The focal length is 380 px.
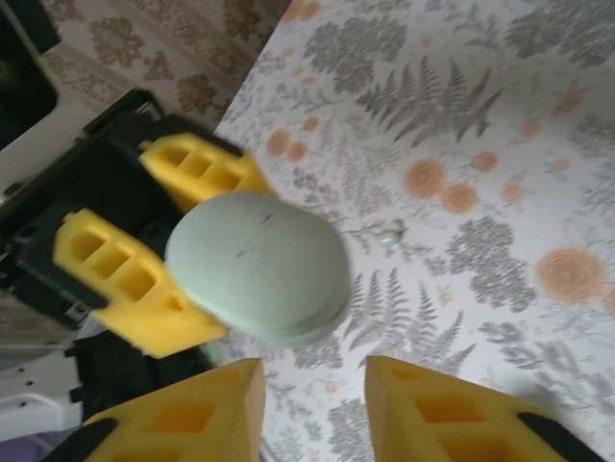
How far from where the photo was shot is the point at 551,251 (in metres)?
0.290

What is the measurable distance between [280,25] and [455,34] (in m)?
0.290

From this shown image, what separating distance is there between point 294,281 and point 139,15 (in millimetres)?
578

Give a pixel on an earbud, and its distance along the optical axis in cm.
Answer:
[389, 236], 36.3 cm

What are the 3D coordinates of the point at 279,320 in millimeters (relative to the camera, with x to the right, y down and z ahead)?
(-8, 23, 97)

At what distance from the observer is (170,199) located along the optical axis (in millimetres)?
160

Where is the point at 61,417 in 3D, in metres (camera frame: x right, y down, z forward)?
(-0.231, 0.173, 0.345)

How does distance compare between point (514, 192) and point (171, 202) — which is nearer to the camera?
point (171, 202)

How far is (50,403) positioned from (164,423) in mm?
363

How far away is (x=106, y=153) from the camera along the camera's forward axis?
157mm

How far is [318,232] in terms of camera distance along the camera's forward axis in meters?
0.109

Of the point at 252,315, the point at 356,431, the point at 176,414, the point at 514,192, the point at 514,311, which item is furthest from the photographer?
the point at 356,431

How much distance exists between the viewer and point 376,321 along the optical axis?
36.1 centimetres

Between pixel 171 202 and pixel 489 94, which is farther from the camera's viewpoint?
pixel 489 94

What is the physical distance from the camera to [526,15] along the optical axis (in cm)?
34.7

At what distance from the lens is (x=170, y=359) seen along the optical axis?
0.439 m

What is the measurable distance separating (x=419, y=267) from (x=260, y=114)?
0.329 meters

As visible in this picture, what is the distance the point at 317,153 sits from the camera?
18.04 inches
